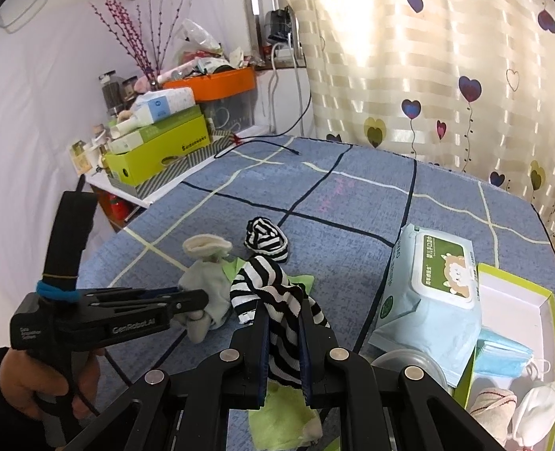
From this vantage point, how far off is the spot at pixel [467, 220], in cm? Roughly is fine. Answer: 32 cm
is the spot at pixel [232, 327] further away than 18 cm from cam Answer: Yes
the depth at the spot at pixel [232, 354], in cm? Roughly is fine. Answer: 7 cm
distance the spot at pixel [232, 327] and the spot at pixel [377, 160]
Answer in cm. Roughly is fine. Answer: 44 cm
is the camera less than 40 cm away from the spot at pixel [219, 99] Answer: No
